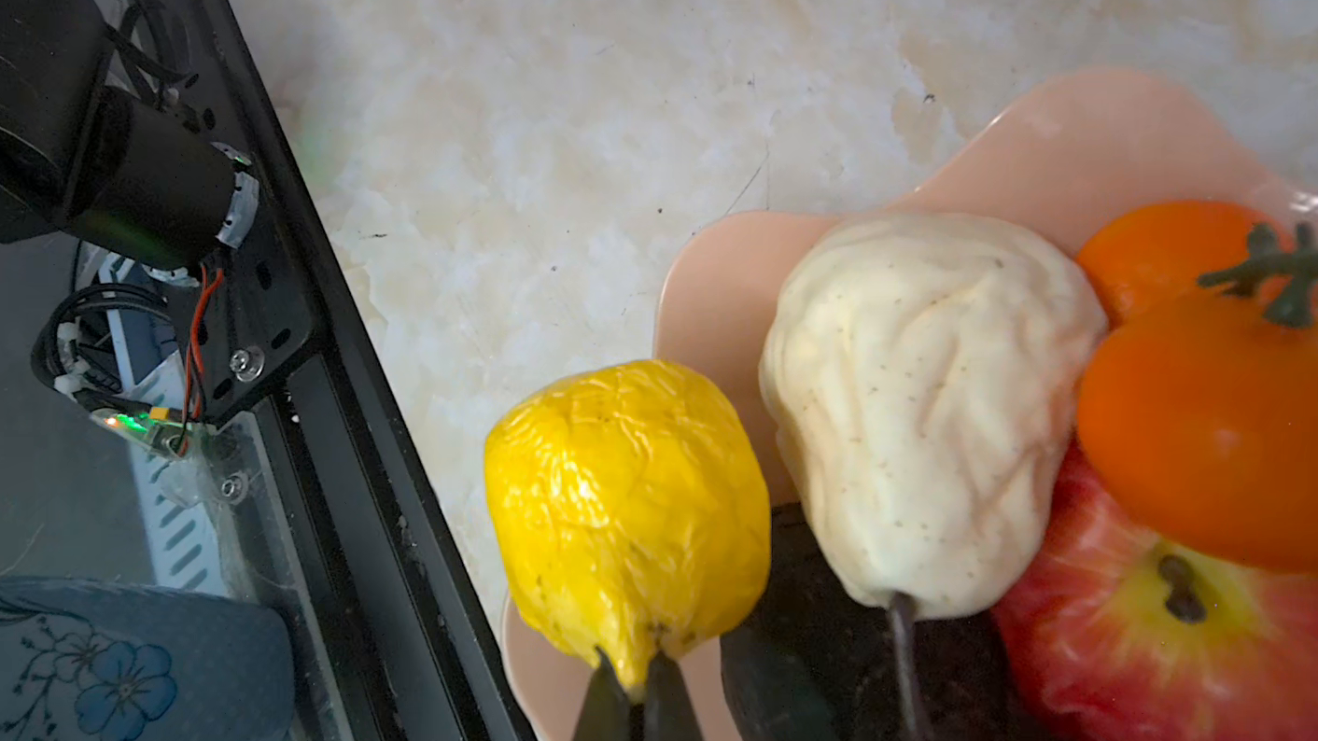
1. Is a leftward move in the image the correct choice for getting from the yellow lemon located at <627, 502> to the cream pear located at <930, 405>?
no
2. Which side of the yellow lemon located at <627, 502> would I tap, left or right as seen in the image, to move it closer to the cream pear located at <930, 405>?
left
